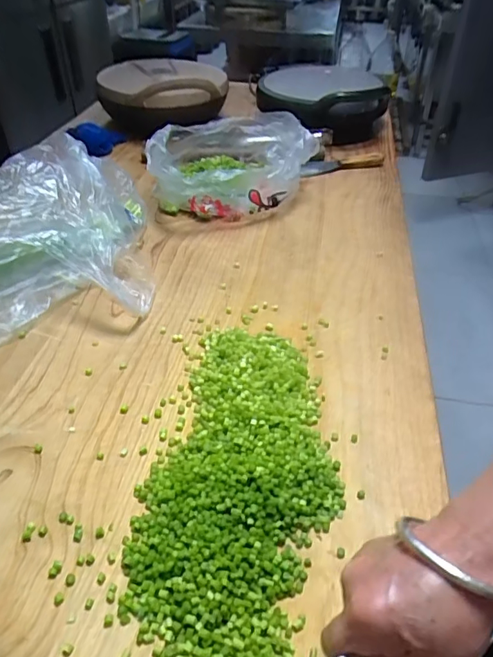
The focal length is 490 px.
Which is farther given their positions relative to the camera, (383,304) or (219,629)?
(383,304)

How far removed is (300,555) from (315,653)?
0.244 ft

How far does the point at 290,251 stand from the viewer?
2.590 feet

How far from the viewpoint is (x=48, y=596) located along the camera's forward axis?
1.261 ft

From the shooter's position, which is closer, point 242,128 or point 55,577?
point 55,577

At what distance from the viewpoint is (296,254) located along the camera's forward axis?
782mm

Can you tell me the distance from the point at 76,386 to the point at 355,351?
0.33m

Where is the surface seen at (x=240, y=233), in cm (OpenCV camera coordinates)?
(-1.0, -16.1, 81.9)

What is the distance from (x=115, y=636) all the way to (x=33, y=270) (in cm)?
47.4

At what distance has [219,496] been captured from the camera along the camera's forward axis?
431mm

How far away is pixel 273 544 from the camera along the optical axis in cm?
41.1

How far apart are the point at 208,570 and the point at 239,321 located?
32.8 cm

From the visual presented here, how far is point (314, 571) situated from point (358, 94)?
972 mm

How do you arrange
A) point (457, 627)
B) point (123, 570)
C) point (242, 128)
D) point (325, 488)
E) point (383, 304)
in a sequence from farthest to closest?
point (242, 128)
point (383, 304)
point (325, 488)
point (123, 570)
point (457, 627)

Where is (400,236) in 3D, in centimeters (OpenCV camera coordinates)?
(26.9, -16.0, 84.7)

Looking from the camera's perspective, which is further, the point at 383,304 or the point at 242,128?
the point at 242,128

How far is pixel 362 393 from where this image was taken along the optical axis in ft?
1.80

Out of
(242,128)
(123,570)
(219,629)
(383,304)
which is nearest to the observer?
(219,629)

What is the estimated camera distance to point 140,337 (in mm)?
615

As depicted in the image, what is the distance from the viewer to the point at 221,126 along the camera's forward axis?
3.111 ft

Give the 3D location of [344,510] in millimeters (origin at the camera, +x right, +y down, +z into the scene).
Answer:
(89, 165, 441)

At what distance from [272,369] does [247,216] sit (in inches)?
14.65

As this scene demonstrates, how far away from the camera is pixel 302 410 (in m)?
0.52
